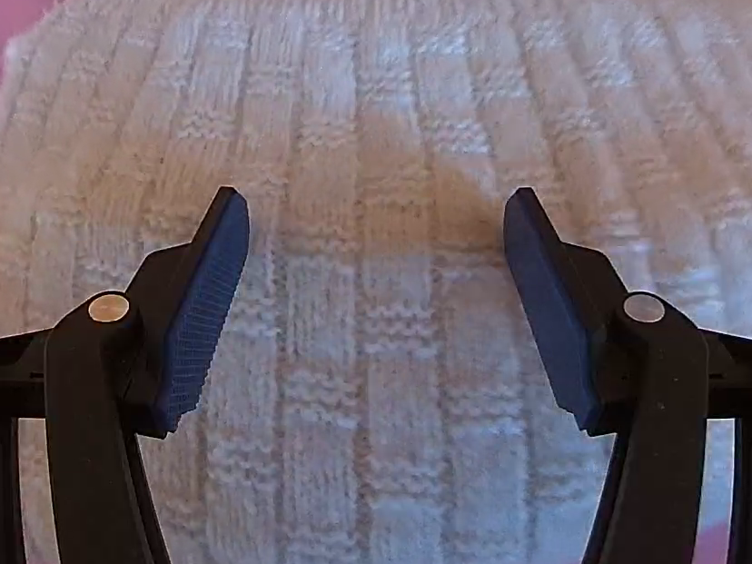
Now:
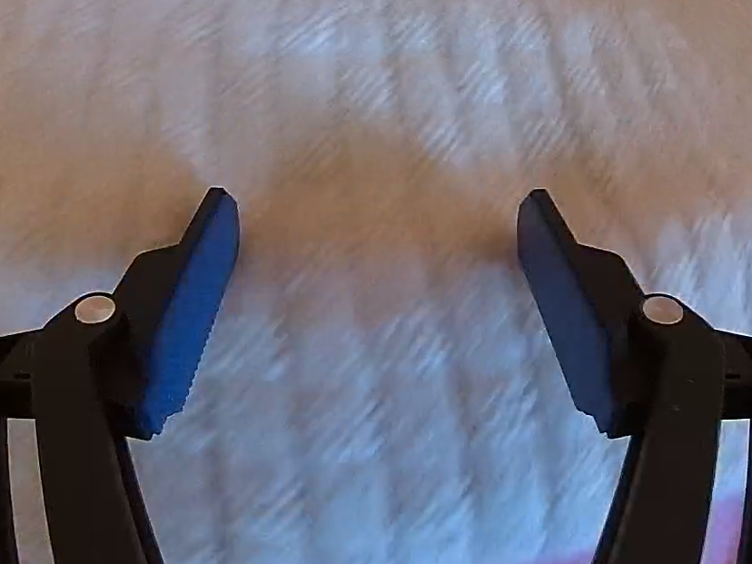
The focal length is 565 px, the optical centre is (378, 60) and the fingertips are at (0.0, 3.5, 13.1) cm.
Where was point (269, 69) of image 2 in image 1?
[405, 75]
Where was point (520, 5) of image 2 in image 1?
[637, 8]
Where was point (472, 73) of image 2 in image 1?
[601, 66]
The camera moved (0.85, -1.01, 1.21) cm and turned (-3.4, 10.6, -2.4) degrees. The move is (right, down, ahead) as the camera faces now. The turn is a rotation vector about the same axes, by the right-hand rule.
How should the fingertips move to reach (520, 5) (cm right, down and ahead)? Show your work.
Same point in image 1: (637, 8)
Lens distortion: too large to triangulate
Estimated depth ~ 18.5 cm
Right of the camera ~ 4.8 cm
Down from the camera ~ -1.8 cm
Offset = (right, down, depth) - fingertips = (4.8, -1.8, 18.5) - (0.0, 3.5, 13.1) = (4.8, -5.3, 5.4) cm
If I closed now, would that point be between the fingertips? no
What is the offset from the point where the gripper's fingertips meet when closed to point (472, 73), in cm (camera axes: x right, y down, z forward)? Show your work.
Same point in image 1: (601, 66)
Lens distortion: small
Corrected for the turn = (601, 66) rotated by (3.4, -10.6, 2.4) degrees = (488, 40)
Shift in y = 40 - 73 = -33 px
Pixels from centre = 40 - 60 = -20 px
Depth = (focal length * move down - pixels from centre * move ahead) / shift = (565 * (-1.01) - (-20) * 1.21) / (-33) = (-570.65 - (-24.2)) / (-33) = -546.45 / (-33) = 16.6 cm
Right of the camera = (x - centre x) * depth / focal length = (472 - 378) * 16.6 / 565 = 2.8 cm
Down from the camera = (y - centre y) * depth / focal length = (73 - 60) * 16.6 / 565 = 0.4 cm
Offset = (right, down, depth) - fingertips = (2.8, 0.4, 16.6) - (0.0, 3.5, 13.1) = (2.8, -3.1, 3.5) cm
If I closed now, would that point be between the fingertips? no
